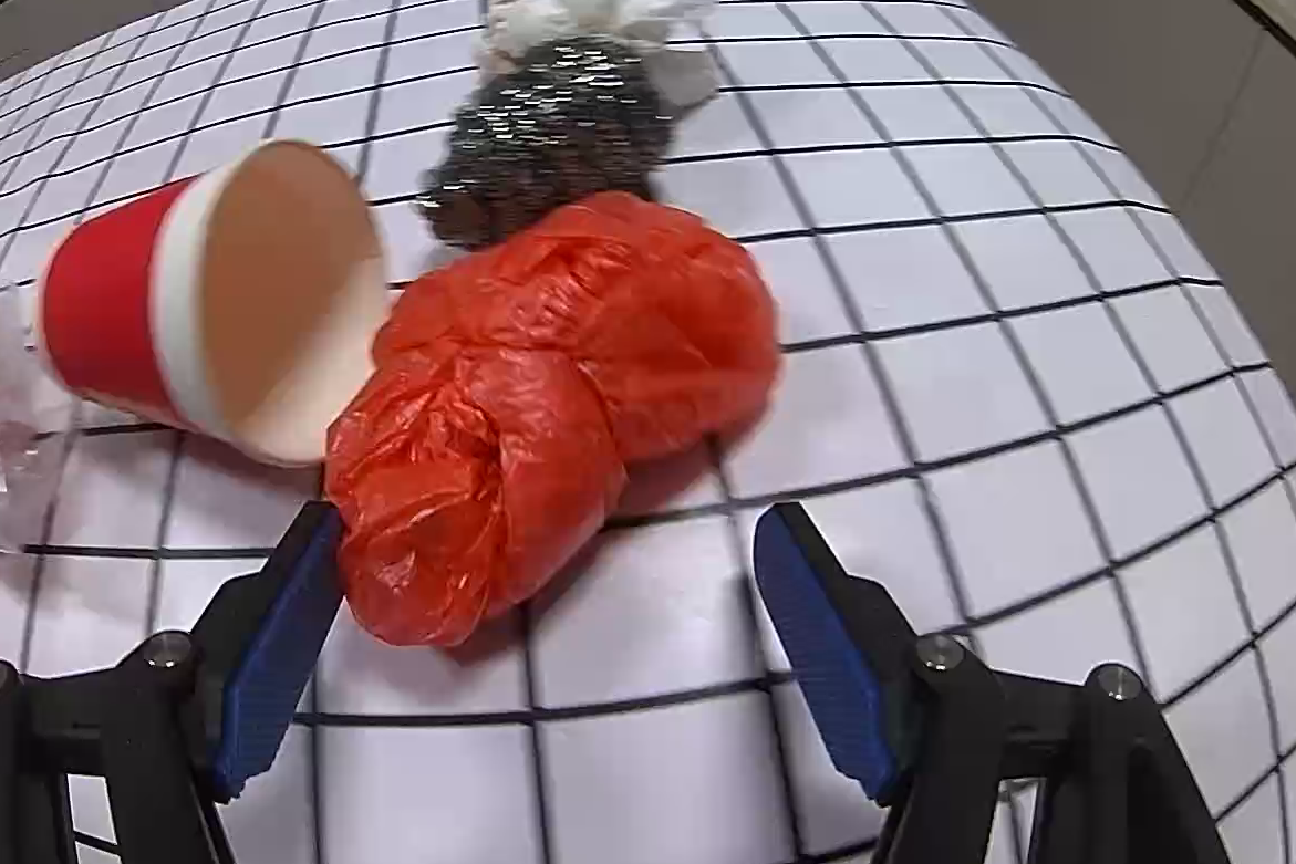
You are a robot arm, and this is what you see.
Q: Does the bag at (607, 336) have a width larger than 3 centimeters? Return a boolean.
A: true
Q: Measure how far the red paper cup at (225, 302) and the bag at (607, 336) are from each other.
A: 7.1 centimeters
